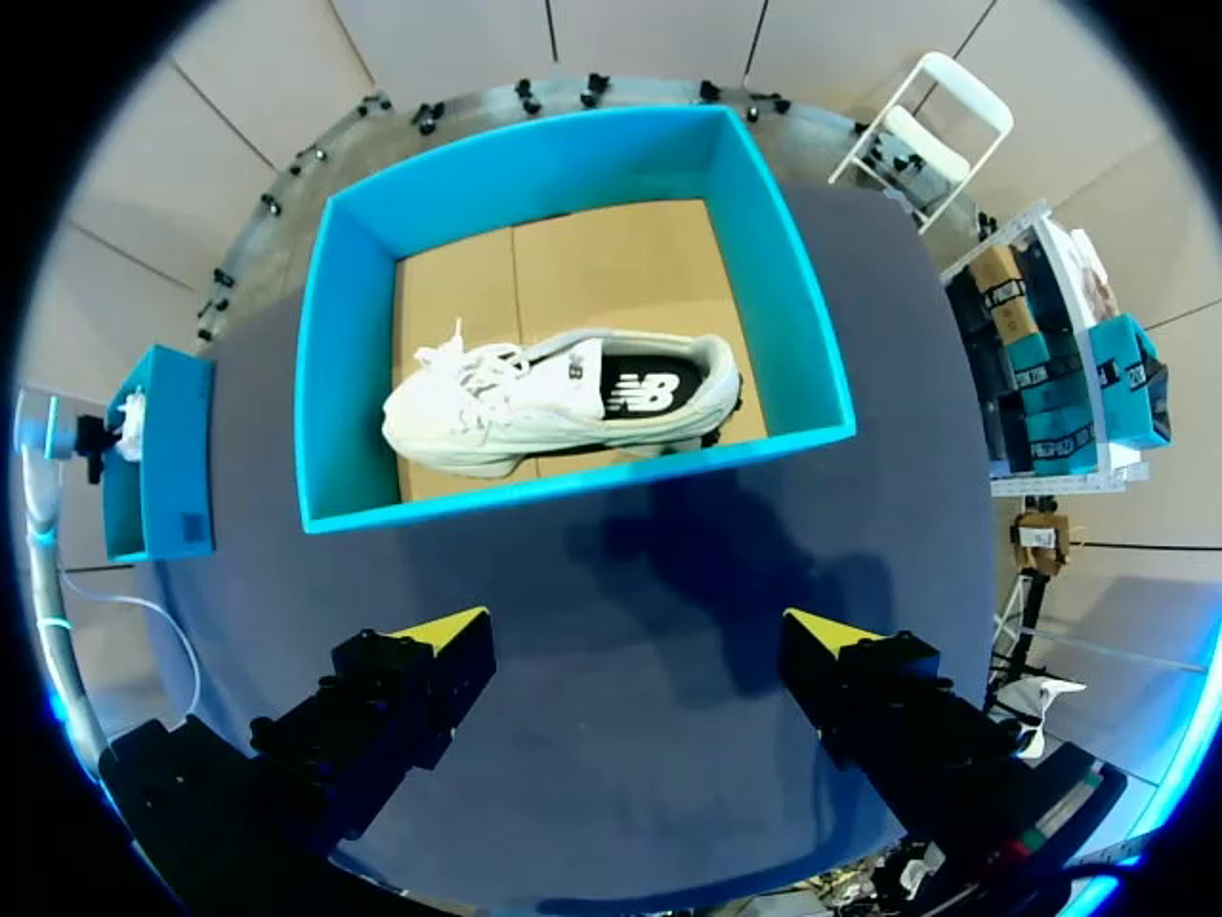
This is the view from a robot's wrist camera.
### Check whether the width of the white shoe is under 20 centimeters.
yep

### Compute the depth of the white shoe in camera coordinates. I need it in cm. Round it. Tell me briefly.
The camera is separated from the white shoe by 24 centimeters.

